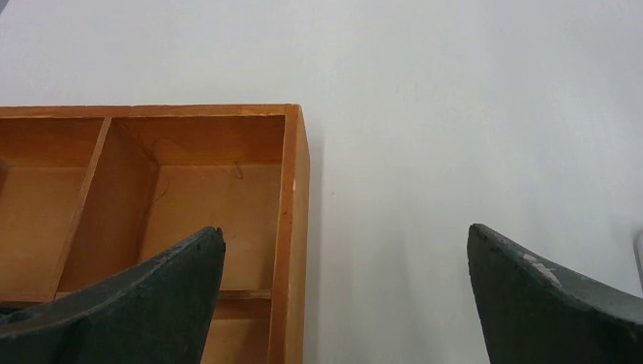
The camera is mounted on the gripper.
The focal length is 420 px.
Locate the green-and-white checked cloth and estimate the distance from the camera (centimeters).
I'd need a view that shows the green-and-white checked cloth, and this one doesn't.
